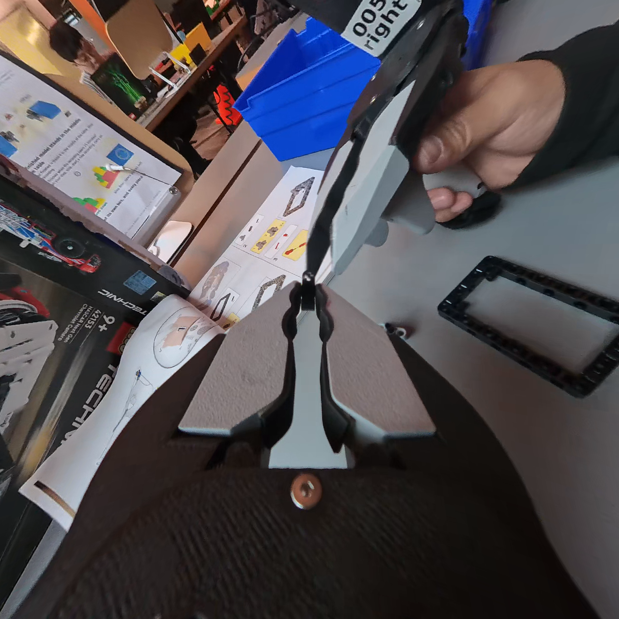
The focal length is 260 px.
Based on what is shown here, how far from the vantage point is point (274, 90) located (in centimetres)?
33.1

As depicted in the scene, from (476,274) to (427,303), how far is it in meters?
0.038

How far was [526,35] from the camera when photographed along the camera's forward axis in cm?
29.8

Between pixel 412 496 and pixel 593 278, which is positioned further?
pixel 593 278

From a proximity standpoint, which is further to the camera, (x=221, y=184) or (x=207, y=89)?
(x=207, y=89)

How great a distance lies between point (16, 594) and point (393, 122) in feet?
1.705

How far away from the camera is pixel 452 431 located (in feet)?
0.210

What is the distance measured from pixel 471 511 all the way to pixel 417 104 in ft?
0.492

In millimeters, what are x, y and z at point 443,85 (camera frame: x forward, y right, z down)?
(120, 62, -104)

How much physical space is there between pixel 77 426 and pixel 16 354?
102mm

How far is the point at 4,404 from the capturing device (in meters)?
0.254

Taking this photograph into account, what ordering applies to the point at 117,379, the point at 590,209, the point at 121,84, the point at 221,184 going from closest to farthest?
the point at 590,209 < the point at 117,379 < the point at 221,184 < the point at 121,84

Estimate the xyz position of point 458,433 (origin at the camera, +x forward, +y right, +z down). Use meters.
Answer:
(0.064, 0.037, 0.030)

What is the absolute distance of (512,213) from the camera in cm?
20.5

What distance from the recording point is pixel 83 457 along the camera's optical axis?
0.282 m

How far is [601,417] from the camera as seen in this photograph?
0.131 m

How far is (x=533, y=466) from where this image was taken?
0.134 metres

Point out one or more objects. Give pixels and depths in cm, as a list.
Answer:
- grey table (567, 490): 12.4 cm
